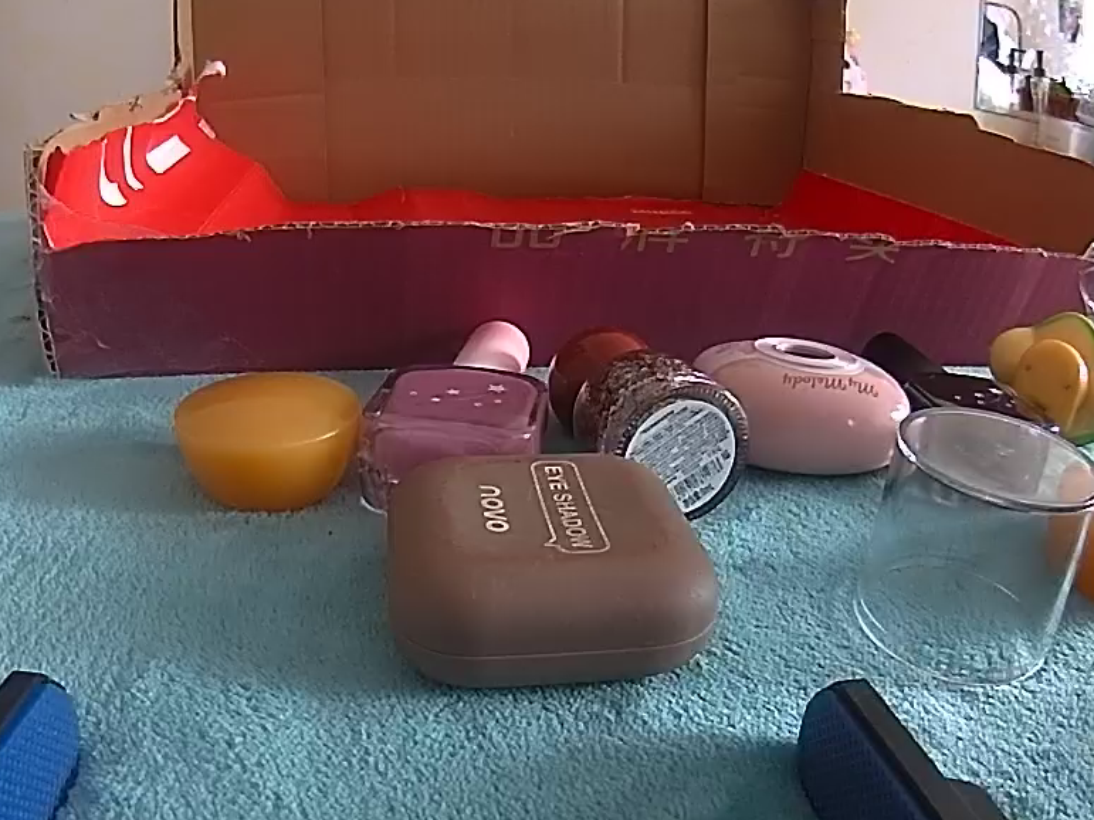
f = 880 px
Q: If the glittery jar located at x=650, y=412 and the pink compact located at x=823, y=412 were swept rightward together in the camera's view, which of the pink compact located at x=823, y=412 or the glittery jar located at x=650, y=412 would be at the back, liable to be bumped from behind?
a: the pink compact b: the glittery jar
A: b
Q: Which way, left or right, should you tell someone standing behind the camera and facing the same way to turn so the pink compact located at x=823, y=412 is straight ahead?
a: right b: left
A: a
